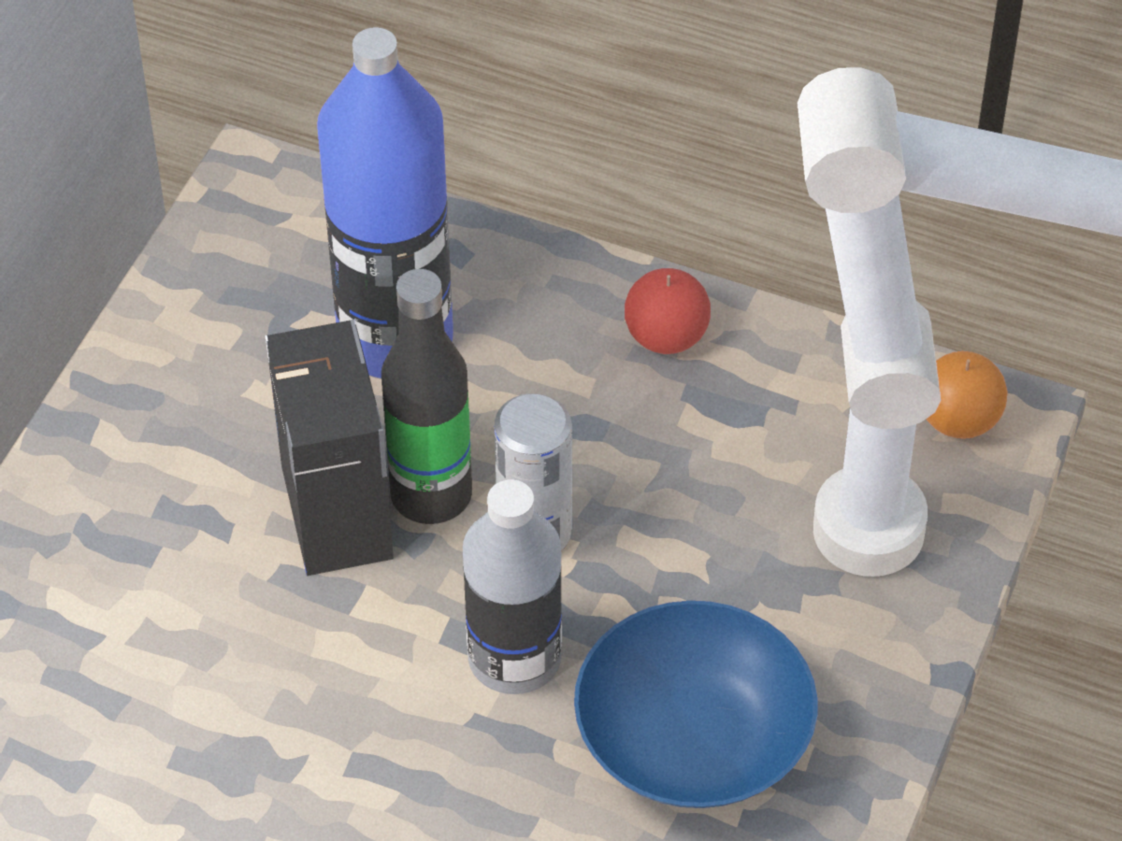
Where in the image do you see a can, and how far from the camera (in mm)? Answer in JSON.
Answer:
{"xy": [538, 454], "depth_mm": 2126}

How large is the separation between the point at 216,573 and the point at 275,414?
0.121m

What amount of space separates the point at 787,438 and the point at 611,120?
137.3cm

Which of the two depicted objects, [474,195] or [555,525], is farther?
[474,195]

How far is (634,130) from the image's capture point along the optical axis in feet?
11.829

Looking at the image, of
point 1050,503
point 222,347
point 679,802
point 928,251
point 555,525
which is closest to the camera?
point 679,802

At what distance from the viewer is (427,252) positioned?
7.334 feet

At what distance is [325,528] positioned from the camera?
2.181 metres

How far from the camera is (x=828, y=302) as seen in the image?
344.6cm

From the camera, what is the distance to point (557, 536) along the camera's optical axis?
6.827ft

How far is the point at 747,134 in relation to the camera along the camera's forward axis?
3.601 metres

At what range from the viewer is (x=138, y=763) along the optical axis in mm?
2126

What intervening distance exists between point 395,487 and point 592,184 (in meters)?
1.365

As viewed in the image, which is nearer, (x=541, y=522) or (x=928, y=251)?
(x=541, y=522)

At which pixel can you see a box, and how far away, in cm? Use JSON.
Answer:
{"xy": [331, 447], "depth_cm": 211.1}

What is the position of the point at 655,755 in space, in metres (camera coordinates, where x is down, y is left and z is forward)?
(0.229, -0.065, 2.125)

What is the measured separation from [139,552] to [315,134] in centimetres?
143.4

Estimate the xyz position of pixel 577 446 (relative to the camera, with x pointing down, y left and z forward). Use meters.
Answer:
(0.019, -0.012, 2.293)

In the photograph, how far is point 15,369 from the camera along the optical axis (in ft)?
8.034
